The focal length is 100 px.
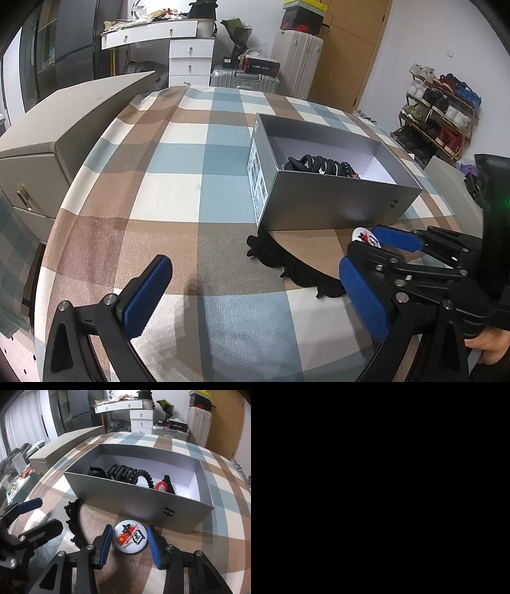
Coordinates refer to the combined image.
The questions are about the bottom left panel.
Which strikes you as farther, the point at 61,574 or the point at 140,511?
the point at 140,511

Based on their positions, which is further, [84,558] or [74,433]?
[74,433]

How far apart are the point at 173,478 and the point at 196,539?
11.0 cm

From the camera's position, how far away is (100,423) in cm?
159.0

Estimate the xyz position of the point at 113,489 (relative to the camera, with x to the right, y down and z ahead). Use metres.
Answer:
(-0.013, -0.003, 0.105)

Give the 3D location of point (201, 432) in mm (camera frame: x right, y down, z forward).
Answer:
(999, -849, 908)

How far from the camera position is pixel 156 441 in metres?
0.345

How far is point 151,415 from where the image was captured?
1.108 m

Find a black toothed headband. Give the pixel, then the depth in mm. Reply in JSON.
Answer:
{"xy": [73, 518], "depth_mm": 136}

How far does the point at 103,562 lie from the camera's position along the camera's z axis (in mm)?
65

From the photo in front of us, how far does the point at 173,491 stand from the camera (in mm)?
144

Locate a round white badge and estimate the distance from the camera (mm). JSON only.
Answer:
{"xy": [130, 536], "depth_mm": 110}

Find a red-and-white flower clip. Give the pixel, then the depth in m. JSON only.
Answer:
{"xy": [161, 487], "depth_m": 0.142}

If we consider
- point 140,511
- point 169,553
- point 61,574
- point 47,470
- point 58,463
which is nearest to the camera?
point 61,574

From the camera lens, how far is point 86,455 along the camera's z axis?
0.502ft

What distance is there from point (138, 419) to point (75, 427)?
4.103 ft

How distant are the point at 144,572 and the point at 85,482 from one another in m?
0.127

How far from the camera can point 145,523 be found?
12.8 centimetres

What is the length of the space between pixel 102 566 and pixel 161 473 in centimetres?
16.5

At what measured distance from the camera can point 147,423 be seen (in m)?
1.229

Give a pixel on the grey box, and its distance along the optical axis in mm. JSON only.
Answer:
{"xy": [144, 505], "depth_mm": 103}
